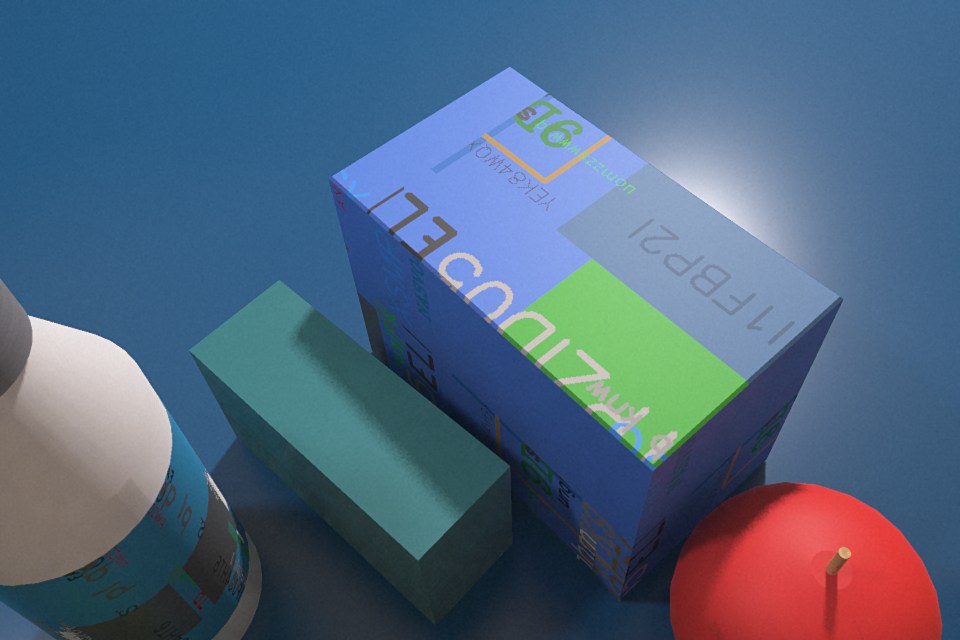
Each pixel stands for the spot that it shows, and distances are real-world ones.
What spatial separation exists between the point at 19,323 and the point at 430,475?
0.102 m

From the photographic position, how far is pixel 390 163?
0.239 meters

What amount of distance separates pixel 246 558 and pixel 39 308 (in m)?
0.139

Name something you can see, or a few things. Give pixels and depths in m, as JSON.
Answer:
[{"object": "box", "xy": [578, 317], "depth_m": 0.208}]

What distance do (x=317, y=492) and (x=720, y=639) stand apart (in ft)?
0.365

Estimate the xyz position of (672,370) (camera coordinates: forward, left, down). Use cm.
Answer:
(19.9, -4.2, 1.1)

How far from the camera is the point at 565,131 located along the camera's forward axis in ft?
0.799

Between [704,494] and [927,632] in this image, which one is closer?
[927,632]

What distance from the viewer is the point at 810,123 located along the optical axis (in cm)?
36.0

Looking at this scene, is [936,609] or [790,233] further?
[790,233]

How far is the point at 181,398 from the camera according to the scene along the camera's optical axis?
0.298 metres

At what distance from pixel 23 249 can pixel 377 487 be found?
0.199 meters

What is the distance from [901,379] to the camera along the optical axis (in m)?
0.291

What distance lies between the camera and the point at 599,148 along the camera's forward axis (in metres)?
0.239

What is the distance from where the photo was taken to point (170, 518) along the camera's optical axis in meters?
0.196

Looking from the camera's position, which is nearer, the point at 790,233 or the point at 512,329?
the point at 512,329

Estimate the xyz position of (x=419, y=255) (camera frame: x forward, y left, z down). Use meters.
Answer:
(0.221, 0.015, -0.016)

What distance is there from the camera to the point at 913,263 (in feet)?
1.042
